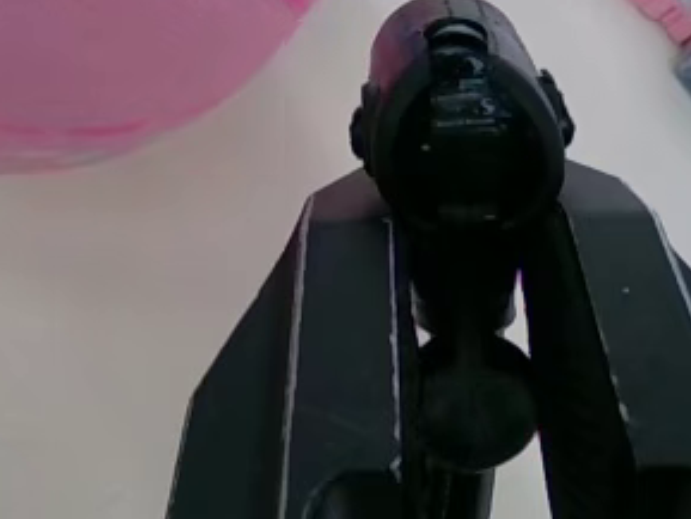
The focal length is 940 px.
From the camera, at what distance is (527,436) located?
87 millimetres

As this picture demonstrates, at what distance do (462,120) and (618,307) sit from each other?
0.83 inches

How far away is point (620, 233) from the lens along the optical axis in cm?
7.8

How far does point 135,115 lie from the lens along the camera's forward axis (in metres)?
0.21

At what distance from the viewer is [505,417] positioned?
0.09 m

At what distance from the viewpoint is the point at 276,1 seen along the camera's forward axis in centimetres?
21.4

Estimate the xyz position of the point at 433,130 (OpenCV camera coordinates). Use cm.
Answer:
(0.8, -1.1, 8.1)

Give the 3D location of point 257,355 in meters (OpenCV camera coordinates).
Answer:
(-0.006, 0.007, 0.071)

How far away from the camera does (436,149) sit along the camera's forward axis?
0.267 feet

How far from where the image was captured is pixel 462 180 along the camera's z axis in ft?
0.27

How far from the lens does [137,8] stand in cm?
18.6

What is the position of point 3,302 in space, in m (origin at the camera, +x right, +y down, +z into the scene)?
(-0.086, 0.011, 0.242)

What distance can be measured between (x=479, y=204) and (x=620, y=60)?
17.00 inches

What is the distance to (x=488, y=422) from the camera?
86 mm

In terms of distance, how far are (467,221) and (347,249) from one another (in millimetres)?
12
